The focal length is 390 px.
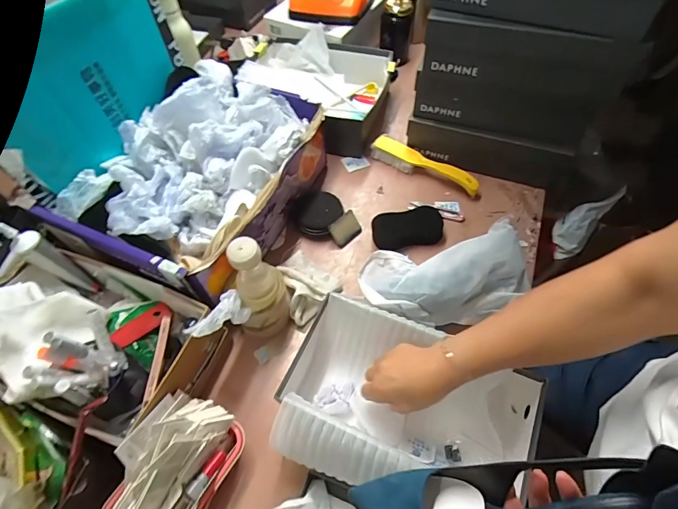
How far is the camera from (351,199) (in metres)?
0.753

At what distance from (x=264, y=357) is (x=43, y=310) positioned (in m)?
0.295

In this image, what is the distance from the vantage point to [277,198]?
63.8cm

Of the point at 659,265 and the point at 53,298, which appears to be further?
the point at 53,298

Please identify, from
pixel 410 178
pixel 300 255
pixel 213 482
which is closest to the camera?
pixel 213 482

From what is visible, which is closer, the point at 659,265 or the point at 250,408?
the point at 659,265

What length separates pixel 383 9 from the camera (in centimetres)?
92.2

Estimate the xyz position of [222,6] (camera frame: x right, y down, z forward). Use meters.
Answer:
(-0.320, -0.679, 1.069)

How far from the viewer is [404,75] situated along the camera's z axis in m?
0.979

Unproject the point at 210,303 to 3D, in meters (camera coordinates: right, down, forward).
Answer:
(-0.184, 0.070, 0.559)

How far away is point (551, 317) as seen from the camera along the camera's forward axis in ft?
1.221

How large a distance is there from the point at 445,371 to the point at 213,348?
1.081 feet

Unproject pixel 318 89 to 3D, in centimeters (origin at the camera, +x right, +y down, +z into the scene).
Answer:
(-4.7, -37.6, 88.8)

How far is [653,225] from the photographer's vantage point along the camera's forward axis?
103.4 centimetres

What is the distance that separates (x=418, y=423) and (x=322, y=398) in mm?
130

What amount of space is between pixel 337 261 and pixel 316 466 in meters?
0.330

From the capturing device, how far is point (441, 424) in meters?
0.491

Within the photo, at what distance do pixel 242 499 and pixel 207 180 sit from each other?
1.475 feet

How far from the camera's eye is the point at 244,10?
1.072 metres

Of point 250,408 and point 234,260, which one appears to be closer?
point 234,260

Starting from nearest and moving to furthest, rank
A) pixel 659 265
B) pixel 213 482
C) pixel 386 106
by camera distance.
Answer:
pixel 659 265 → pixel 213 482 → pixel 386 106

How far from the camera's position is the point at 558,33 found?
1.782 ft

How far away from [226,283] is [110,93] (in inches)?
14.02
